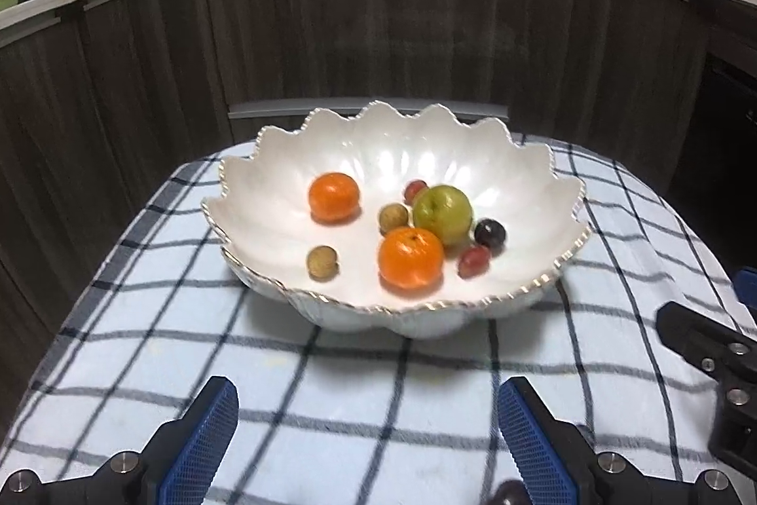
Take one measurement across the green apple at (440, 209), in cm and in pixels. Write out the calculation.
Real span ≈ 4.7 cm
Edge pixels: (418, 195), (470, 229)
Span in pixels = √((470 − 418)² + (229 − 195)²) = 62 px
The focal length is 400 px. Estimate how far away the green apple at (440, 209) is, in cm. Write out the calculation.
Distance from the camera = focal length × real span ÷ span in pixels = 400 × 4.7 ÷ 62 = 30.3 cm
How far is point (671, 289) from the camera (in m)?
0.255
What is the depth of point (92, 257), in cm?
86.7
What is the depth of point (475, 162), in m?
0.371
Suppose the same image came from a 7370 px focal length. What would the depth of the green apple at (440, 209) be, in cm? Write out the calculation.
Distance from the camera = focal length × real span ÷ span in pixels = 7370 × 4.7 ÷ 62 = 558.7 cm
